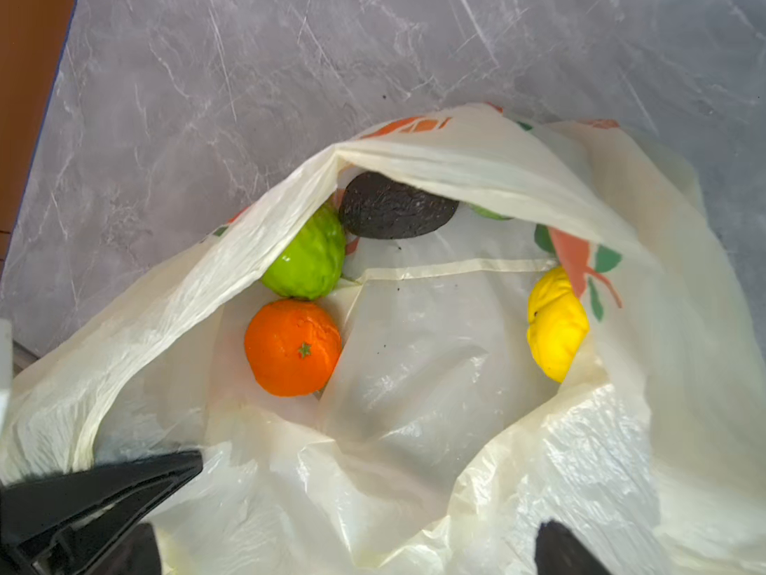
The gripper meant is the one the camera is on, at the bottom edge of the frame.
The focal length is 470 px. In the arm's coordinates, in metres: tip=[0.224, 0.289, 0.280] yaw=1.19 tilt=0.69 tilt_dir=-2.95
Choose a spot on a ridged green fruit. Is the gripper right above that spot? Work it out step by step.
Ridged green fruit: at (304, 256)
Spot straight below the gripper: (504, 388)
Error right in the picture ~ -0.125 m
Error up in the picture ~ 0.088 m
Picture right, in the arm's axes = (cos(yaw), sin(yaw)) = (cos(1.19), sin(1.19)) = (0.372, 0.928)
Picture up, in the arm's axes = (-sin(yaw), cos(yaw)) = (-0.928, 0.372)
Move = error right * picture right + error up * picture up = -0.125 * (0.372, 0.928) + 0.088 * (-0.928, 0.372) = (-0.128, -0.083) m
Target = tip + move = (0.224, 0.289) + (-0.128, -0.083) = (0.096, 0.206) m
Length of the move = sqrt((-0.128)**2 + (-0.083)**2) = 0.153 m
Lined up (within 0.02 m)? 0.153 >= 0.02, so no
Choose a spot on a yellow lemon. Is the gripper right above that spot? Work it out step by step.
Yellow lemon: at (556, 321)
Spot straight below the gripper: (504, 388)
Error right in the picture ~ 0.037 m
Error up in the picture ~ 0.044 m
Picture right, in the arm's axes = (cos(yaw), sin(yaw)) = (cos(1.19), sin(1.19)) = (0.372, 0.928)
Picture up, in the arm's axes = (-sin(yaw), cos(yaw)) = (-0.928, 0.372)
Move = error right * picture right + error up * picture up = 0.037 * (0.372, 0.928) + 0.044 * (-0.928, 0.372) = (-0.027, 0.051) m
Target = tip + move = (0.224, 0.289) + (-0.027, 0.051) = (0.197, 0.340) m
Length of the move = sqrt((-0.027)**2 + 0.051**2) = 0.058 m
Lined up (within 0.02 m)? 0.058 >= 0.02, so no
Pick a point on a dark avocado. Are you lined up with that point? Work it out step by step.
Dark avocado: at (395, 207)
Spot straight below the gripper: (504, 388)
Error right in the picture ~ -0.061 m
Error up in the picture ~ 0.118 m
Picture right, in the arm's axes = (cos(yaw), sin(yaw)) = (cos(1.19), sin(1.19)) = (0.372, 0.928)
Picture up, in the arm's axes = (-sin(yaw), cos(yaw)) = (-0.928, 0.372)
Move = error right * picture right + error up * picture up = -0.061 * (0.372, 0.928) + 0.118 * (-0.928, 0.372) = (-0.132, -0.013) m
Target = tip + move = (0.224, 0.289) + (-0.132, -0.013) = (0.092, 0.276) m
Length of the move = sqrt((-0.132)**2 + (-0.013)**2) = 0.133 m
Lined up (within 0.02 m)? 0.133 >= 0.02, so no
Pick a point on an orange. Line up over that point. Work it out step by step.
Orange: at (292, 348)
Spot straight below the gripper: (504, 388)
Error right in the picture ~ -0.141 m
Error up in the picture ~ 0.027 m
Picture right, in the arm's axes = (cos(yaw), sin(yaw)) = (cos(1.19), sin(1.19)) = (0.372, 0.928)
Picture up, in the arm's axes = (-sin(yaw), cos(yaw)) = (-0.928, 0.372)
Move = error right * picture right + error up * picture up = -0.141 * (0.372, 0.928) + 0.027 * (-0.928, 0.372) = (-0.078, -0.121) m
Target = tip + move = (0.224, 0.289) + (-0.078, -0.121) = (0.146, 0.168) m
Length of the move = sqrt((-0.078)**2 + (-0.121)**2) = 0.144 m
Lined up before the move (within 0.02 m)? 0.144 >= 0.02, so no
